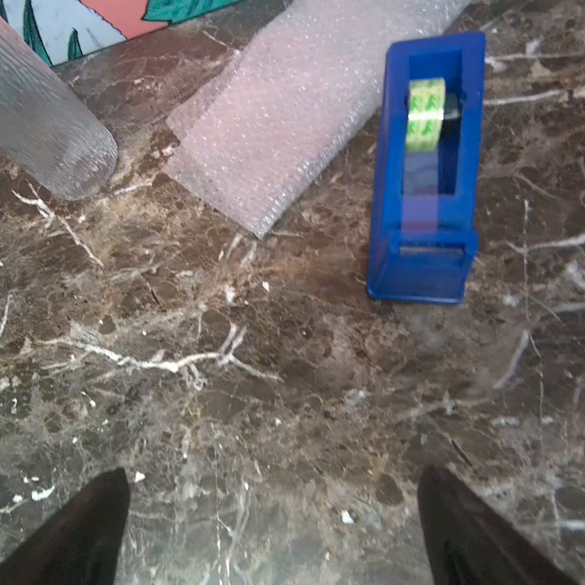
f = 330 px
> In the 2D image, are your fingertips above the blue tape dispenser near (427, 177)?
Nope.
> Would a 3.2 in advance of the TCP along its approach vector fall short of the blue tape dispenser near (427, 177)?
yep
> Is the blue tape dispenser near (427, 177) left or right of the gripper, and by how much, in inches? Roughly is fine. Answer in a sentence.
To be in line with the blue tape dispenser near (427, 177), the fingertips should slide 4 in to the right.
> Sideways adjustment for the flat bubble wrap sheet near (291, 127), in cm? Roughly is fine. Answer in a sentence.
Seen from the wrist camera, the flat bubble wrap sheet near (291, 127) is offset from the fingertips by 2 cm to the right.
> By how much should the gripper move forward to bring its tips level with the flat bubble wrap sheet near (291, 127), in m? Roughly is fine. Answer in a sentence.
Only counting the approach direction, the flat bubble wrap sheet near (291, 127) is forward of the fingertip plane by 0.26 m.
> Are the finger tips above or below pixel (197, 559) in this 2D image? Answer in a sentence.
The finger tips appear above pixel (197, 559) in the 2D image.
